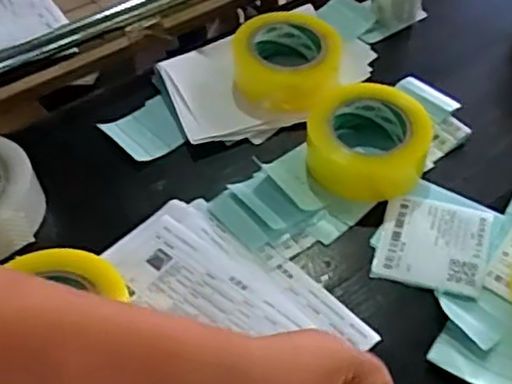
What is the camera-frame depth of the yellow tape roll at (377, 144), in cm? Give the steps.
Edge pixels: (305, 142), (432, 142)
Actual span across the view ≈ 13.4 cm
Span in pixels = 432 - 305 = 127 px
Focal length ≈ 660 px
Depth = focal length × actual span / span in pixels = 660 × 13.4 / 127 = 69.6 cm
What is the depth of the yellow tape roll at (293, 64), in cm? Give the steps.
Edge pixels: (232, 60), (341, 60)
Actual span across the view ≈ 12.9 cm
Span in pixels = 341 - 232 = 109 px
Depth = focal length × actual span / span in pixels = 660 × 12.9 / 109 = 78.1 cm
